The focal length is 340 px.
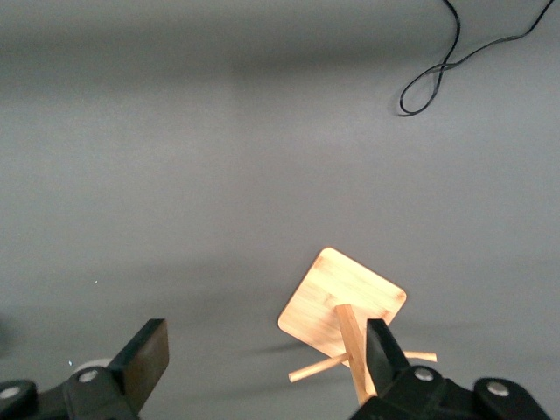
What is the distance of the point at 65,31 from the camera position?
51.2 cm

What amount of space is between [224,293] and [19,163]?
0.394 meters

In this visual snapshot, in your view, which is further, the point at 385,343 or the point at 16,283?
the point at 16,283

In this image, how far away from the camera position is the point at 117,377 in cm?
11.3

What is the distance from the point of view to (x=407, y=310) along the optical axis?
564 mm

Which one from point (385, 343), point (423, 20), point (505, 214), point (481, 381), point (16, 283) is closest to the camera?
point (481, 381)

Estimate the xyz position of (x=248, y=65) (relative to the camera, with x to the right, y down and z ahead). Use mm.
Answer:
(-52, -222, 514)

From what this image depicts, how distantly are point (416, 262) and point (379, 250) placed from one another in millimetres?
66

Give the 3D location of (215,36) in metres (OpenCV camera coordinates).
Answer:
(-0.101, -0.265, 0.509)

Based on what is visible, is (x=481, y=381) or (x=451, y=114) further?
(x=451, y=114)

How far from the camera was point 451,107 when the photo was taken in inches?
20.29

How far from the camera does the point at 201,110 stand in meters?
0.525

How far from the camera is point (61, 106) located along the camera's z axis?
0.528 meters

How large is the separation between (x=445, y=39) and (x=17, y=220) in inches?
29.05

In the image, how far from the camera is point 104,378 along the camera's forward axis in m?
0.105

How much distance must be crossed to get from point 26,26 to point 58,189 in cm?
24.9

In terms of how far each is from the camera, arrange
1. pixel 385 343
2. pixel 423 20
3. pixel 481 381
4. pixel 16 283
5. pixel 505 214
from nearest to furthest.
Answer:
pixel 481 381 → pixel 385 343 → pixel 423 20 → pixel 505 214 → pixel 16 283

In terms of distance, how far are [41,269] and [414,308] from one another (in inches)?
24.89

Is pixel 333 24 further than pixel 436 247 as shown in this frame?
No

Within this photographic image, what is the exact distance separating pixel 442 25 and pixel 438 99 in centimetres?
10.6

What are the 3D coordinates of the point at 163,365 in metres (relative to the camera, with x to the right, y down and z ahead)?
(-0.051, 0.066, 0.145)

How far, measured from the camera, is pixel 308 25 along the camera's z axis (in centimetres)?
50.4

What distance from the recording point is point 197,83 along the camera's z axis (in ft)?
1.703
